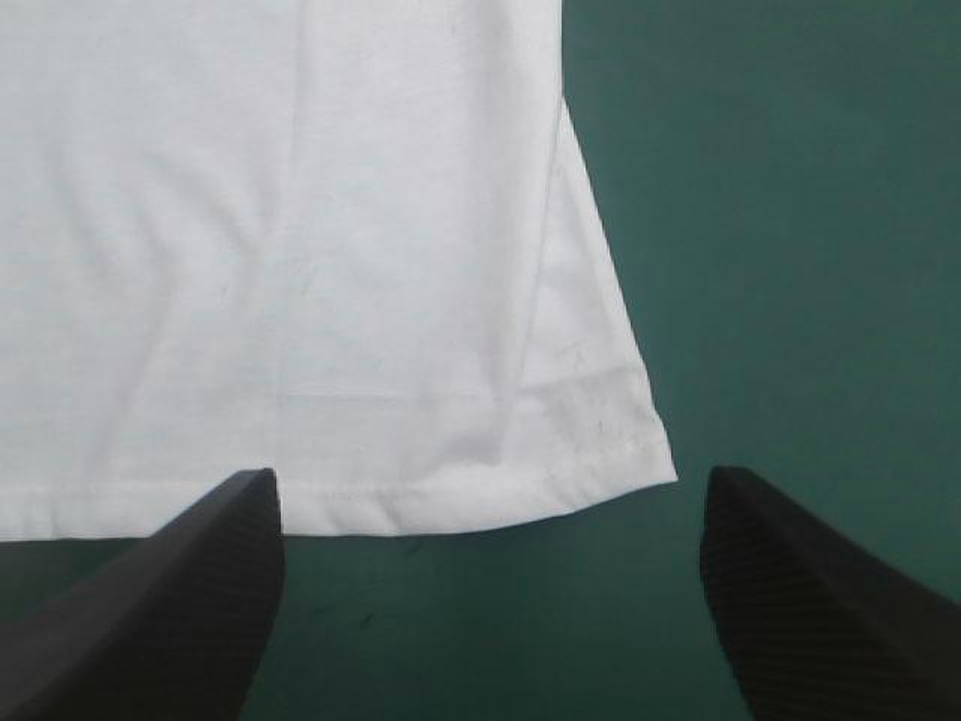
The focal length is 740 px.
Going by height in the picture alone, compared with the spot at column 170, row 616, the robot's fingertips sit higher.
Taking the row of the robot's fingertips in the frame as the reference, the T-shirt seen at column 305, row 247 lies above it.
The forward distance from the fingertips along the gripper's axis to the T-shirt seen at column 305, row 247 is 20 centimetres.
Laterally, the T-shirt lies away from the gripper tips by 8 centimetres to the left.
